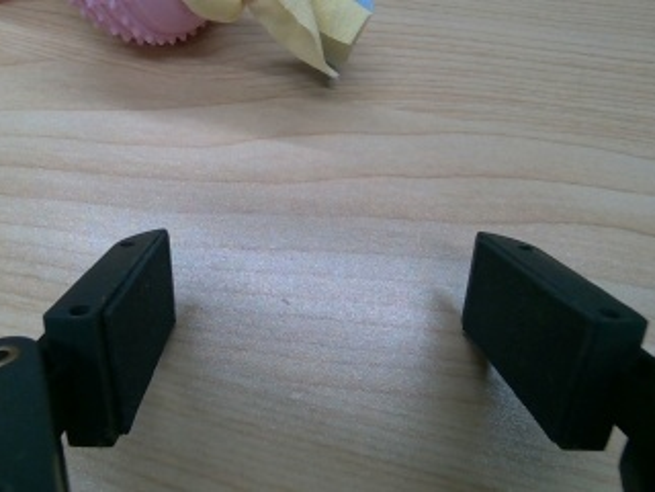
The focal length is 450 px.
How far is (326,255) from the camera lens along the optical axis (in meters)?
0.12

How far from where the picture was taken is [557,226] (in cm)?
13.1

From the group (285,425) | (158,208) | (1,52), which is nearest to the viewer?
(285,425)

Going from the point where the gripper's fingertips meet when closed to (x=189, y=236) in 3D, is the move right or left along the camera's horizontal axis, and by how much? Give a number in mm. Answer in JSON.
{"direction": "left", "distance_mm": 35}

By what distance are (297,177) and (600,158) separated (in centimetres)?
9.3

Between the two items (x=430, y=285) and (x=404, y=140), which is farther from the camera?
(x=404, y=140)

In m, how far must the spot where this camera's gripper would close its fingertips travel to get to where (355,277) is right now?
0.01

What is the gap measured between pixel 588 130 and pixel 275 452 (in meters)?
0.14

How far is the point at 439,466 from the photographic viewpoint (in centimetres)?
9.9

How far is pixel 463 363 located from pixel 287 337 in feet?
0.14

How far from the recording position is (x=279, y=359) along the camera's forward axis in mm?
105

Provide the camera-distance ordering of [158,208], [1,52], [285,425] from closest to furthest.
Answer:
1. [285,425]
2. [158,208]
3. [1,52]

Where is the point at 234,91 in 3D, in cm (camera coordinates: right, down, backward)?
(-3.1, -5.1, -14.4)

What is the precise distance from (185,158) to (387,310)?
0.07m

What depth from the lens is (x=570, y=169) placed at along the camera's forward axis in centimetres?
14.1

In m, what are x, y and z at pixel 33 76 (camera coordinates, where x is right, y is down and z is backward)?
(-0.098, -0.057, -0.139)

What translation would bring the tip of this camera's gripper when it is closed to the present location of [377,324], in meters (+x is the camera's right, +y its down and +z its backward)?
(0.015, 0.013, 0.001)

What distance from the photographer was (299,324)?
0.11 meters

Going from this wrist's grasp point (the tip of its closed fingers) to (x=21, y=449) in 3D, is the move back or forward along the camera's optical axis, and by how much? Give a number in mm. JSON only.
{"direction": "back", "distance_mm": 71}

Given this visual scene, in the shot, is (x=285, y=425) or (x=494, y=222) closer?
(x=285, y=425)

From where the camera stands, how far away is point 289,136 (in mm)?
137

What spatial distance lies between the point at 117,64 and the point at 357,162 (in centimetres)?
8.9

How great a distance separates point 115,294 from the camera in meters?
0.07

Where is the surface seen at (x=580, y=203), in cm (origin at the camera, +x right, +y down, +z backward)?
(7.2, -1.2, -13.5)

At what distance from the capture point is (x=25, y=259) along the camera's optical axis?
109mm

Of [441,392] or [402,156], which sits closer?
[441,392]
